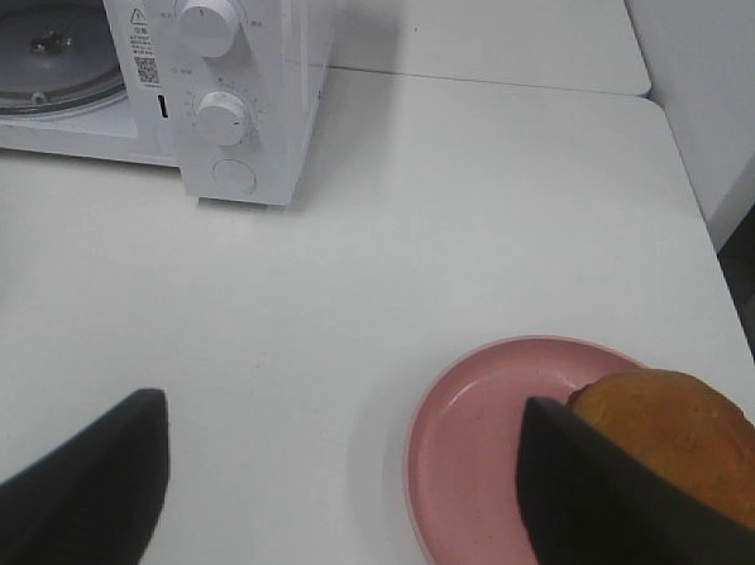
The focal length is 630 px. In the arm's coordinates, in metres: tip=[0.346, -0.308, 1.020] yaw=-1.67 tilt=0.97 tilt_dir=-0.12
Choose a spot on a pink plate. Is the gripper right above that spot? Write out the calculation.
Pink plate: pixel (490, 449)
Where the gripper would land: below the picture
Error right in the picture ≈ 0.110 m
Error up in the picture ≈ 0.098 m
Picture right, in the arm's axes = (cos(yaw), sin(yaw)) = (cos(-1.67), sin(-1.67)) = (-0.099, -0.995)
Picture up, in the arm's axes = (-sin(yaw), cos(yaw)) = (0.995, -0.099)
Move = error right × picture right + error up × picture up = 0.110 × (-0.099, -0.995) + 0.098 × (0.995, -0.099) = (0.087, -0.119) m
New position = tip + move = (0.346, -0.308) + (0.087, -0.119) = (0.433, -0.427) m
Distance to move = √(0.087² + (-0.119)²) = 0.147 m
Lined up (within 0.02 m)? 0.147 ≥ 0.02, so no
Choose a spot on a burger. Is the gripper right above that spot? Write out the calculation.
Burger: pixel (673, 429)
Where the gripper would land: below the picture
Error right in the picture ≈ 0.181 m
Error up in the picture ≈ 0.079 m
Picture right, in the arm's axes = (cos(yaw), sin(yaw)) = (cos(-1.67), sin(-1.67)) = (-0.099, -0.995)
Picture up, in the arm's axes = (-sin(yaw), cos(yaw)) = (0.995, -0.099)
Move = error right × picture right + error up × picture up = 0.181 × (-0.099, -0.995) + 0.079 × (0.995, -0.099) = (0.061, -0.188) m
New position = tip + move = (0.346, -0.308) + (0.061, -0.188) = (0.407, -0.496) m
Distance to move = √(0.061² + (-0.188)²) = 0.198 m
Lined up (within 0.02 m)? 0.198 ≥ 0.02, so no
